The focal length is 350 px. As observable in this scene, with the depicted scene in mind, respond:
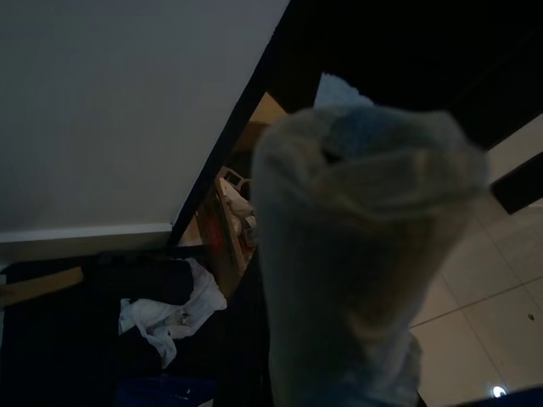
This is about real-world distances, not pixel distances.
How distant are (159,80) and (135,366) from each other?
0.49 m

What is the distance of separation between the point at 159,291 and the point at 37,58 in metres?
0.46

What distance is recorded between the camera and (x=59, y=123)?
415mm

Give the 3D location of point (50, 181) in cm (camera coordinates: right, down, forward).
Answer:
(-31.6, -2.9, 49.3)

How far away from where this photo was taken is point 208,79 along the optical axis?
426mm

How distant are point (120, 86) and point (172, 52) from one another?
0.07 metres

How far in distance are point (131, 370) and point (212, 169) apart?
1.250 ft

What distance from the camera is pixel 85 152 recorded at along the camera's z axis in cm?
46.8

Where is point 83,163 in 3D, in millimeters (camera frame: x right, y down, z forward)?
(-263, -54, 484)

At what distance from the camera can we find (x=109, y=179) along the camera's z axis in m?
0.53

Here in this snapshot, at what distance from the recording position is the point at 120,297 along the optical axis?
657mm

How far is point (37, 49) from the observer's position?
33.1 cm

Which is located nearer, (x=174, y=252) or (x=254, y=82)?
(x=254, y=82)

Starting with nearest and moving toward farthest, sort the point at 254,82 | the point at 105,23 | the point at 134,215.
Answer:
the point at 105,23
the point at 254,82
the point at 134,215

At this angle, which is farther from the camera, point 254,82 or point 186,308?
point 186,308

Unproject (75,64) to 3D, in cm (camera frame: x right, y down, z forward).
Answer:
(-20.3, -14.2, 35.7)

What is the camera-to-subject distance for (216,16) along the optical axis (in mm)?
356

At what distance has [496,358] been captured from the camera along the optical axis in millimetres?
1114

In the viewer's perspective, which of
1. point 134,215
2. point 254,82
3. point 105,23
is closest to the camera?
point 105,23

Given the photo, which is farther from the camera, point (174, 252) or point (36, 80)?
point (174, 252)

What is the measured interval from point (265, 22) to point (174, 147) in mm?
227

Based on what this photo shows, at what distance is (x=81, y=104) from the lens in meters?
0.40

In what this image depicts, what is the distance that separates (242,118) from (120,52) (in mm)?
183
